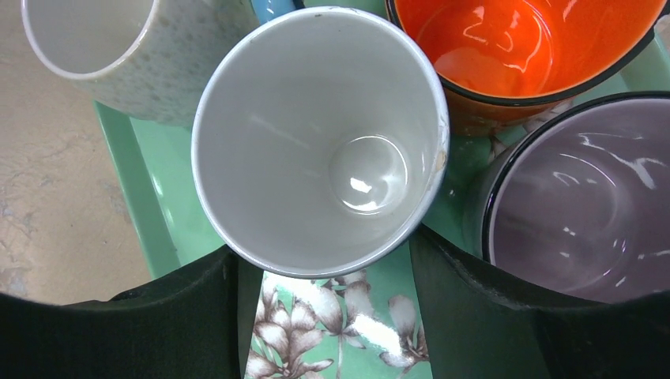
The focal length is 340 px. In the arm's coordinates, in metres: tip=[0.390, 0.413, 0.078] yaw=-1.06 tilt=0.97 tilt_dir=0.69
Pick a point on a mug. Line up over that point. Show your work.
Mug: pixel (321, 124)
Spot straight below the gripper: (337, 230)
Error right in the picture: about -0.005 m
Error up in the picture: about 0.045 m
Picture right, in the arm's axes = (cos(yaw), sin(yaw)) = (cos(-1.06), sin(-1.06)) = (0.489, -0.872)
Picture up, in the arm's axes = (-sin(yaw), cos(yaw)) = (0.872, 0.489)
Move = error right * picture right + error up * picture up = -0.005 * (0.489, -0.872) + 0.045 * (0.872, 0.489) = (0.037, 0.026) m
New position = tip + move = (0.390, 0.413) + (0.037, 0.026) = (0.427, 0.439) m
Distance to move = sqrt(0.037^2 + 0.026^2) = 0.045 m
Lined up before the move (within 0.02 m)? 0.045 >= 0.02, so no
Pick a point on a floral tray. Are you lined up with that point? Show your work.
Floral tray: pixel (338, 329)
Spot straight below the gripper: (337, 230)
Error right in the picture: about -0.016 m
Error up in the picture: about -0.063 m
Picture right, in the arm's axes = (cos(yaw), sin(yaw)) = (cos(-1.06), sin(-1.06)) = (0.489, -0.872)
Picture up, in the arm's axes = (-sin(yaw), cos(yaw)) = (0.872, 0.489)
Move = error right * picture right + error up * picture up = -0.016 * (0.489, -0.872) + (-0.063) * (0.872, 0.489) = (-0.063, -0.017) m
New position = tip + move = (0.390, 0.413) + (-0.063, -0.017) = (0.327, 0.396) m
Distance to move = sqrt((-0.063)^2 + (-0.017)^2) = 0.065 m
Lined up (within 0.02 m)? 0.065 >= 0.02, so no
